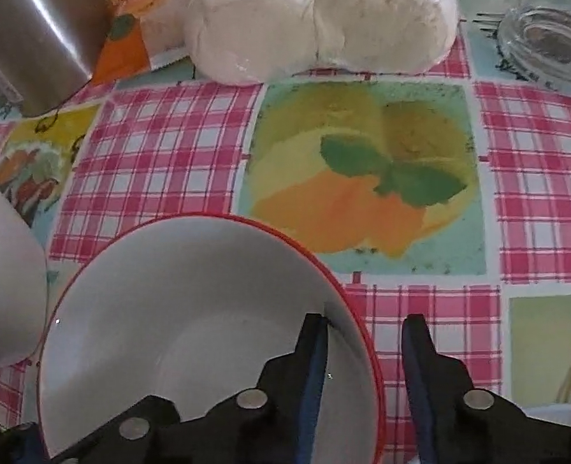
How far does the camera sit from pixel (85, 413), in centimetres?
approx. 11.8 cm
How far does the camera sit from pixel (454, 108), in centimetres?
approx. 18.5 cm
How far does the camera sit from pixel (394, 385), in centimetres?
approx. 14.1 cm
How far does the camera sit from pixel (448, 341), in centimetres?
approx. 14.2 cm
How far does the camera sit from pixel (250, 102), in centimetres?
approx. 21.4 cm
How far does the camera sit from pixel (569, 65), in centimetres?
approx. 17.0 cm
